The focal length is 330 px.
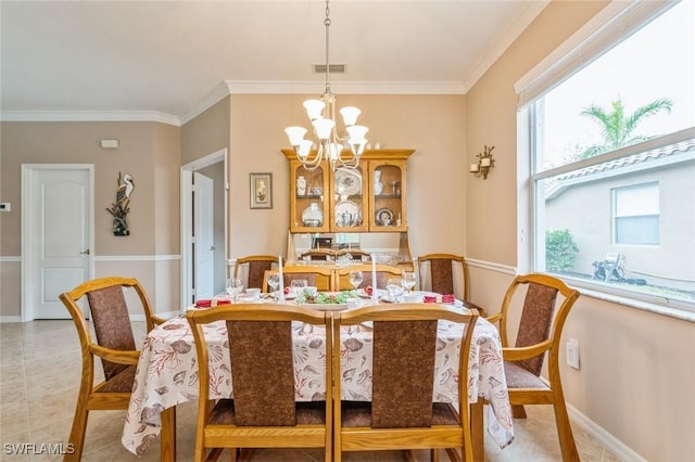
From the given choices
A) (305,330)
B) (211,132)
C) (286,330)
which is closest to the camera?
(286,330)

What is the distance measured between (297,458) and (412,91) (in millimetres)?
3466

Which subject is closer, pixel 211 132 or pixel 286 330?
pixel 286 330

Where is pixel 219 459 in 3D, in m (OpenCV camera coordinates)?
(-0.66, 1.18, 1.71)

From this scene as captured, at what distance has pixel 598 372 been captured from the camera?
6.02ft

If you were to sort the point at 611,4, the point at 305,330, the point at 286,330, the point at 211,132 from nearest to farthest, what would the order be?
1. the point at 286,330
2. the point at 305,330
3. the point at 611,4
4. the point at 211,132

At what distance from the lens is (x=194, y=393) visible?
137cm

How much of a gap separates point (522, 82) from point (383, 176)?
1.48 meters

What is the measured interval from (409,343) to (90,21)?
3.26 m

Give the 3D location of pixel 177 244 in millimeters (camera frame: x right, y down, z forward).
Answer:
(-2341, 187, 4566)

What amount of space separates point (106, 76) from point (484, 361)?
4226 millimetres

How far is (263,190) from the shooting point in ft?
11.9

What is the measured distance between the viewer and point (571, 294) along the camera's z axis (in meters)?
1.48

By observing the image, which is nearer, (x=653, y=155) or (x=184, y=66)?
(x=653, y=155)

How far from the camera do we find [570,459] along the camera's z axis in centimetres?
153

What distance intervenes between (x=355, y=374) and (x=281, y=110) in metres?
3.07

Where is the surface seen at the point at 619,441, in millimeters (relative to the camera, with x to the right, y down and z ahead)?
(1390, 1079, 1694)

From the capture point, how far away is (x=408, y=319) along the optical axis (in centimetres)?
111

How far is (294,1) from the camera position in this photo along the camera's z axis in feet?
7.59

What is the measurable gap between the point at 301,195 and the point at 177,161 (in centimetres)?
223

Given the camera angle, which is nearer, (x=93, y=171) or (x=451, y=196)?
(x=451, y=196)

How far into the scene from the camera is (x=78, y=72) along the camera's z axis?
130 inches

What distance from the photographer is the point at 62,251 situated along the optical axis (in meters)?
4.48
